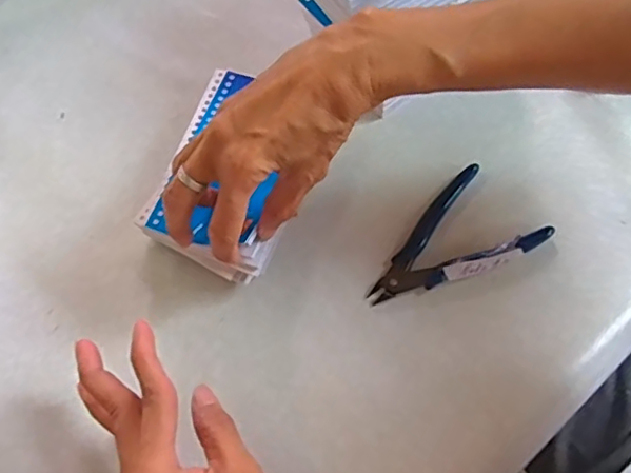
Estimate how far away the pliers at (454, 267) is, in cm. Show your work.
Opposite edges: (478, 164), (367, 298)
True size across the view ≈ 11.5 cm
Size in the image = √((478 - 367)² + (298 - 164)²) = 174 px
Focal length ≈ 610 px
Distance = focal length × true size / size in the image = 610 × 11.5 / 174 = 40.3 cm
